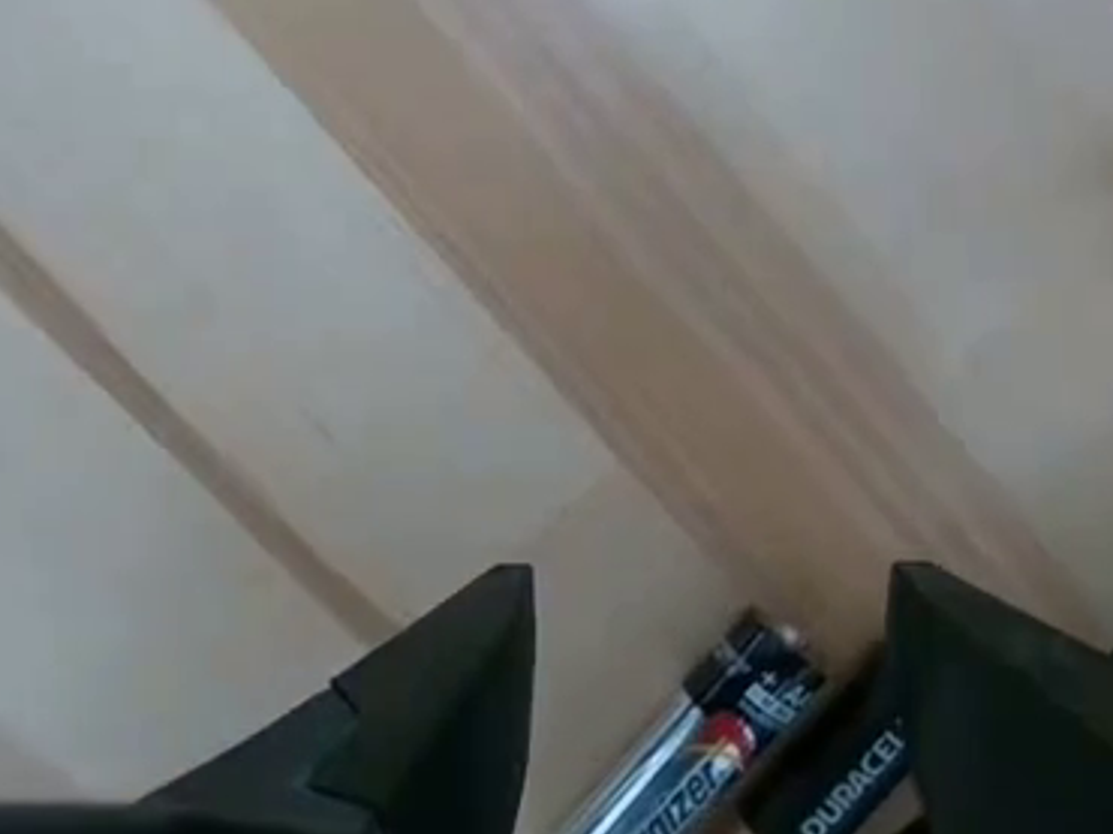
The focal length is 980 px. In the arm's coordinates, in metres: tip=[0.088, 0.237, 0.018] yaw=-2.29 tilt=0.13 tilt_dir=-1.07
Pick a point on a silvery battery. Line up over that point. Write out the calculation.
Silvery battery: at (753, 687)
Where the gripper would land: (680, 529)
Offset right in the picture: about 0.011 m
Offset up in the picture: about -0.023 m
Picture right, in the arm's axes = (cos(yaw), sin(yaw)) = (cos(-2.29), sin(-2.29)) = (-0.659, -0.752)
Picture up, in the arm's axes = (-sin(yaw), cos(yaw)) = (0.752, -0.659)
Move = offset right * picture right + offset up * picture up = 0.011 * (-0.659, -0.752) + (-0.023) * (0.752, -0.659) = (-0.025, 0.007) m
New position = tip + move = (0.088, 0.237) + (-0.025, 0.007) = (0.063, 0.244) m
Length of the move = sqrt((-0.025)^2 + 0.007^2) = 0.026 m
Lined up already (within 0.02 m)? 0.026 >= 0.02, so no
